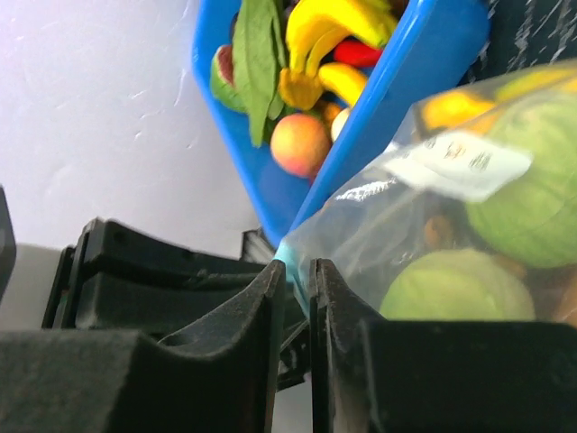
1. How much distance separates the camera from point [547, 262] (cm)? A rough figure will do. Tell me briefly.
Looks like 17 cm.
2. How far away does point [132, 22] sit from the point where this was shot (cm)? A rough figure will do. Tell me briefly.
It's about 57 cm away.
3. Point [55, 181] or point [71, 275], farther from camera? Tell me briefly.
That's point [55, 181].
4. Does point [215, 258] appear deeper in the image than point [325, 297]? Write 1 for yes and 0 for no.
1
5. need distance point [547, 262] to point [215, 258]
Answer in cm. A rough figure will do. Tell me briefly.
16 cm or so.
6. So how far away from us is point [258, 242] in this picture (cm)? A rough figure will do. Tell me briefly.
I'd say 76 cm.
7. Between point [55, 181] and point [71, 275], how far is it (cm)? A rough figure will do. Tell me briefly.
I'd say 50 cm.
